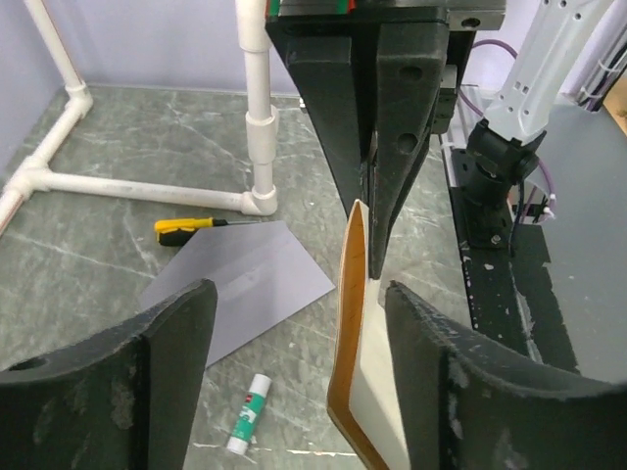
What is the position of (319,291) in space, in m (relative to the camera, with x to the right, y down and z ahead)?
(0.008, 0.074, 0.553)

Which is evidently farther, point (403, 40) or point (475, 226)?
point (475, 226)

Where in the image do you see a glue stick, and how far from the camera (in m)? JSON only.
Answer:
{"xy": [248, 413], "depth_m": 0.444}

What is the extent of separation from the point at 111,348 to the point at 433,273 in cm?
52.9

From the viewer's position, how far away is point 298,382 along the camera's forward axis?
483 mm

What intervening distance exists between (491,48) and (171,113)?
0.591 m

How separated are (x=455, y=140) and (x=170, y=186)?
482 millimetres

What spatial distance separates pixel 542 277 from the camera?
57.0 cm

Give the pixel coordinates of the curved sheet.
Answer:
[353,333]

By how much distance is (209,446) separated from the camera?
0.441 m

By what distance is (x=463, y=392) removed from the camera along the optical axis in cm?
6.7

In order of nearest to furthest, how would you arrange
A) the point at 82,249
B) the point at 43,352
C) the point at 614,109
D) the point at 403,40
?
the point at 403,40, the point at 43,352, the point at 82,249, the point at 614,109

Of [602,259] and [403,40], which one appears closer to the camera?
[403,40]

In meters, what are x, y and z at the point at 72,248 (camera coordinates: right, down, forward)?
(-0.333, 0.018, 0.584)

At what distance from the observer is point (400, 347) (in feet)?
0.377

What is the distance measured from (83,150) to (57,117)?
0.110 meters

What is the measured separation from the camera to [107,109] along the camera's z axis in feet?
2.507

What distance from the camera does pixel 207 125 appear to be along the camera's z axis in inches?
29.22

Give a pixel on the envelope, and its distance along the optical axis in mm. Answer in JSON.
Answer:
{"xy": [235, 289], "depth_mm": 550}

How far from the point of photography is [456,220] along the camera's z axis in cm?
62.9
